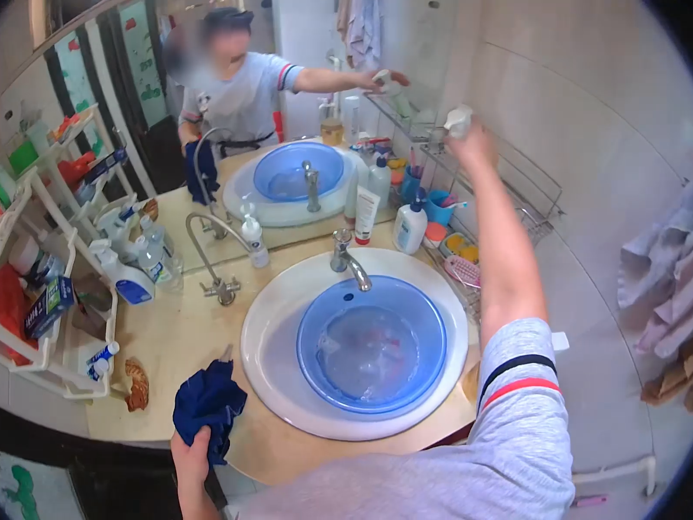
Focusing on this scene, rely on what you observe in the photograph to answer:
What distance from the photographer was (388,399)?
0.541 m

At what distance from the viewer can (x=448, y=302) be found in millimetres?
637

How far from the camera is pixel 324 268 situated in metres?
0.688

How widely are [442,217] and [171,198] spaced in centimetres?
91.0

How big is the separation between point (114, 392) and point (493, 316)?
0.810m

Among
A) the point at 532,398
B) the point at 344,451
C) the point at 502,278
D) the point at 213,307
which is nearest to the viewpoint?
the point at 532,398

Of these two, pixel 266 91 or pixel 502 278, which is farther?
pixel 266 91

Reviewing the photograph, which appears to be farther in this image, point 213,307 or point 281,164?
point 281,164

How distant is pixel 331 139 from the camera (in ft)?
3.488

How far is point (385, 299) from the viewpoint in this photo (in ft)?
2.284

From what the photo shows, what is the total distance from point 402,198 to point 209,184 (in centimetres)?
67.1

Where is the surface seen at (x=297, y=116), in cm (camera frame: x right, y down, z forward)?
(-28.2, -87.8, 143.9)

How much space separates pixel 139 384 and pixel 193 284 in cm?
31.4

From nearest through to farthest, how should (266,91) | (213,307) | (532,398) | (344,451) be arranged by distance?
(532,398) → (344,451) → (213,307) → (266,91)

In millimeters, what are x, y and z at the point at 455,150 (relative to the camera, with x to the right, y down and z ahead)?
(191, -187, 406)

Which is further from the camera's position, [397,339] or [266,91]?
[266,91]

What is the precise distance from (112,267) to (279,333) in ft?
1.441

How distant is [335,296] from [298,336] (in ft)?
0.481

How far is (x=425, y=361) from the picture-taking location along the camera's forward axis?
24.03 inches

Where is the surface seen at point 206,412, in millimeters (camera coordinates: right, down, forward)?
(-214, 240, 324)

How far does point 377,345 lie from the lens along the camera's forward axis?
2.126ft

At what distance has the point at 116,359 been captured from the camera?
1.508 ft

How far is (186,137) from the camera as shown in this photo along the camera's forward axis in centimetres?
87.6
